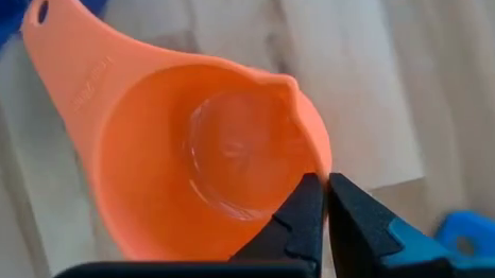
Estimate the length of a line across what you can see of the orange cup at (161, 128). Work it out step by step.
Actual size ≈ 7.1 cm
Opposite edges: (114, 239), (194, 54)
Size in pixels = √((194 - 114)² + (239 - 54)²) = 202 px
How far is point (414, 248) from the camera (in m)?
0.061
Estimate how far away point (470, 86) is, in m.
0.159
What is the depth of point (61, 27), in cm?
12.5
